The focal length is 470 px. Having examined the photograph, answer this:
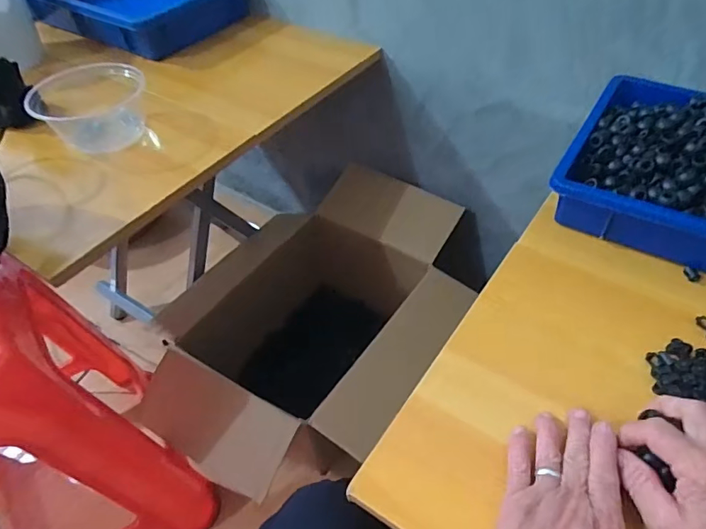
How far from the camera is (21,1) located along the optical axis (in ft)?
2.575

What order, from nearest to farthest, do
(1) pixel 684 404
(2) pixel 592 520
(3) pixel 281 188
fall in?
(2) pixel 592 520
(1) pixel 684 404
(3) pixel 281 188

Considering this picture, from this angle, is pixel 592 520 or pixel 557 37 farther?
pixel 557 37

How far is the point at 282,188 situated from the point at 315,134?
262 mm

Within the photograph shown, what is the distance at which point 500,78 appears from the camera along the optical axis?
27.51 inches

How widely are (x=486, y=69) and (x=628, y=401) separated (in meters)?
0.526

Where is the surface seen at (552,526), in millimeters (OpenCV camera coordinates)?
(123, 163, 268)

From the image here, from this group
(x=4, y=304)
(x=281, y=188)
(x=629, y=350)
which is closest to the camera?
(x=629, y=350)

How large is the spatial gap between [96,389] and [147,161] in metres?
0.558

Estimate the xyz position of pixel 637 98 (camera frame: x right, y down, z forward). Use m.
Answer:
(0.325, -0.186, 0.537)

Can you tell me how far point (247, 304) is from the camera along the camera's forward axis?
874 millimetres

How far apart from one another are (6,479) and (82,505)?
15.4 cm

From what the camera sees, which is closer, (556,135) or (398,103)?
(556,135)

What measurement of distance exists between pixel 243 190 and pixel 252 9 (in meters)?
0.511

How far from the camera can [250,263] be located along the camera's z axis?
889 mm

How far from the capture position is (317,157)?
1110mm

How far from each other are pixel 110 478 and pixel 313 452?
0.262 metres

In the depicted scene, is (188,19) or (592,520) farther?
(188,19)

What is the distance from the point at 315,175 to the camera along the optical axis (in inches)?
44.77

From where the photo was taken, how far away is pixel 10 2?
76.6 centimetres

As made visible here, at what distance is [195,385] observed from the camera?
29.63 inches

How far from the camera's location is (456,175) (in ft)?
2.775

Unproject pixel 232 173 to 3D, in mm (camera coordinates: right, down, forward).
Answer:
(-321, -235, 1306)
